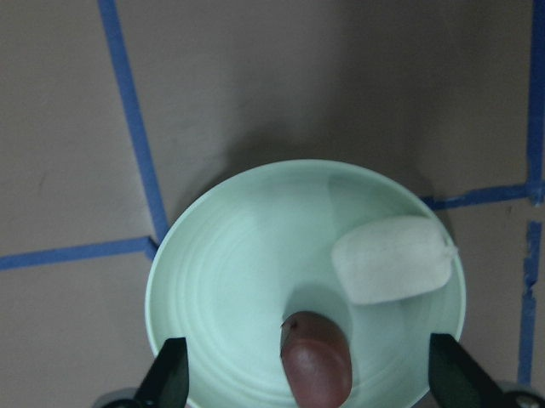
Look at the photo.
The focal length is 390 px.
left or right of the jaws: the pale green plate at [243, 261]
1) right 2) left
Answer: 2)
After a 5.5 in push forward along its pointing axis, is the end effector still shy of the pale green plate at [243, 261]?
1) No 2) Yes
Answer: 1)
